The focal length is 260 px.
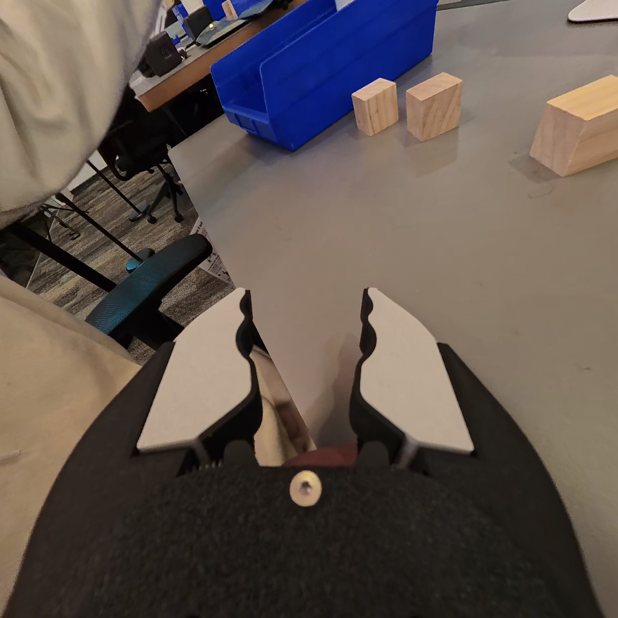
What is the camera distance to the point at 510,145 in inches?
8.91

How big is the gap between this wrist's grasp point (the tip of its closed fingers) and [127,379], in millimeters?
237

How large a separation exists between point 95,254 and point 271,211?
111.46 inches

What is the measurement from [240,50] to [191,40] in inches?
24.67

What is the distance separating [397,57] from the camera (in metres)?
0.36

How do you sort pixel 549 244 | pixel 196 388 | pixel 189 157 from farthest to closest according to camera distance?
pixel 189 157, pixel 549 244, pixel 196 388

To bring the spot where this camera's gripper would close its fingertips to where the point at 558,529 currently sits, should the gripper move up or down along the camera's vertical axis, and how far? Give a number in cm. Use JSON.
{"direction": "down", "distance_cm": 5.0}

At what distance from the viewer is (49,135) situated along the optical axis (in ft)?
0.88

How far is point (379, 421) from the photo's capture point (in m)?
0.07

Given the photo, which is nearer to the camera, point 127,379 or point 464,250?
point 464,250

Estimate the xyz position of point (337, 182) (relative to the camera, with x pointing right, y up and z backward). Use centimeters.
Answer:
(3.2, 14.4, -29.3)

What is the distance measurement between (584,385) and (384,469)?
135mm

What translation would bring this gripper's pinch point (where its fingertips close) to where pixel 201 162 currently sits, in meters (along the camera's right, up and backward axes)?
(-0.202, 0.268, -0.347)

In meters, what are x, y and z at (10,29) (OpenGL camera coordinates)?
(-0.267, 0.249, -0.231)

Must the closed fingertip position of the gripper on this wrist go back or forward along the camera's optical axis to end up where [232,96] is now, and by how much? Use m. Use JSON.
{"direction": "forward", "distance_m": 0.309}

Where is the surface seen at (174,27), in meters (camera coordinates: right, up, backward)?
(-0.697, 1.460, -1.345)

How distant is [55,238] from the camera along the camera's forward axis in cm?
300.1

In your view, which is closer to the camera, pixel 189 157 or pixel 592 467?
pixel 592 467

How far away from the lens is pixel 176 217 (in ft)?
6.87

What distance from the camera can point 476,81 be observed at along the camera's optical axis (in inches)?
11.98

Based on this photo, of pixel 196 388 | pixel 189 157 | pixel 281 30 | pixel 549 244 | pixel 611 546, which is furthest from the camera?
pixel 189 157

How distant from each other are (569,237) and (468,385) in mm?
163

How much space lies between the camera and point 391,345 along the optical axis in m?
0.09

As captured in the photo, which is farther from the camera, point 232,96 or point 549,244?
point 232,96

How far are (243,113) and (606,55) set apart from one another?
412 mm

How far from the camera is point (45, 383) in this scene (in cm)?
20.8

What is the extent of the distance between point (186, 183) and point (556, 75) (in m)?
0.50
